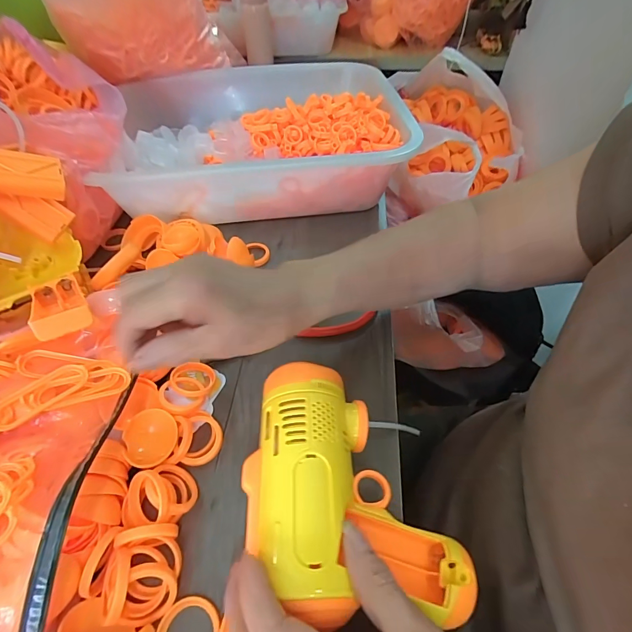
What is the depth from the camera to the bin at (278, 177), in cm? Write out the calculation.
Opposite edges: (87, 177), (419, 149)
True size across the view ≈ 44.5 cm
Apparent size = √((419 - 87)² + (177 - 149)²) = 333 px
Focal length ≈ 360 px
Distance = focal length × true size / apparent size = 360 × 44.5 / 333 = 48.1 cm
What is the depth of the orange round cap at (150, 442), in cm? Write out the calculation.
Opposite edges: (150, 408), (150, 468)
True size across the view ≈ 4.2 cm
Apparent size = 468 - 408 = 60 px
Distance = focal length × true size / apparent size = 360 × 4.2 / 60 = 25.2 cm
